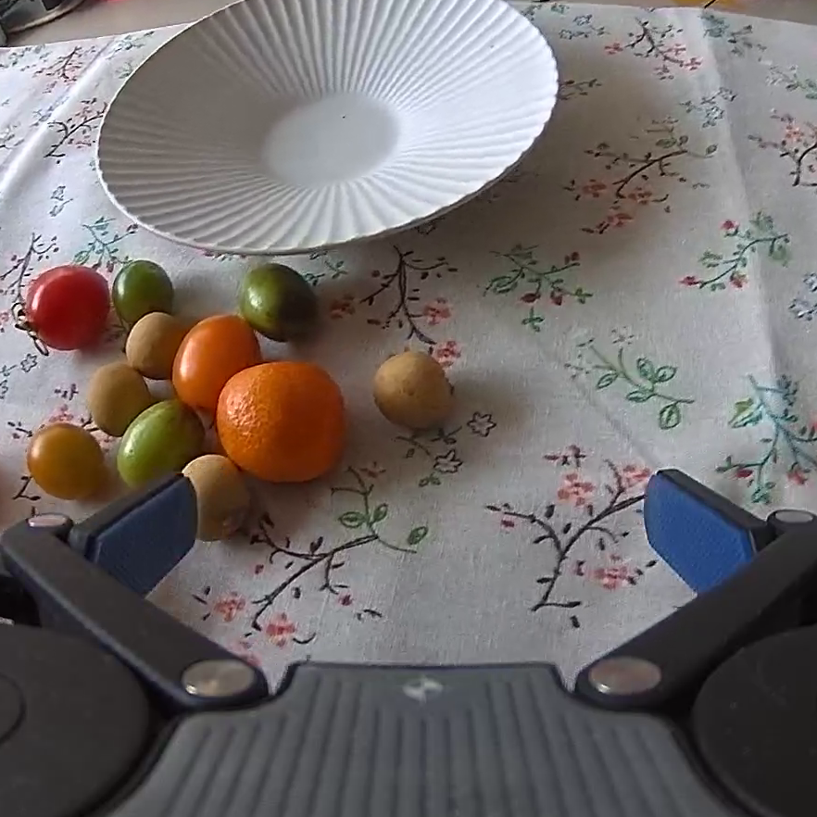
1. A speaker who always confuses left and right asks for 'the right one' of the red tomato at (67, 304) and the orange tomato at (221, 345) in this picture. Which do they actually want, the red tomato at (67, 304) or the orange tomato at (221, 345)?
the red tomato
2. If the box drawn around the red tomato at (67, 304) is expanded until it covers the orange tomato at (221, 345) too, which vertical edge of the box stays where it was, the left or right one?
left
3. Which side should I shove the mandarin at (278, 417) from, right or left, so it slides out of the frame across the more distant side edge?
left
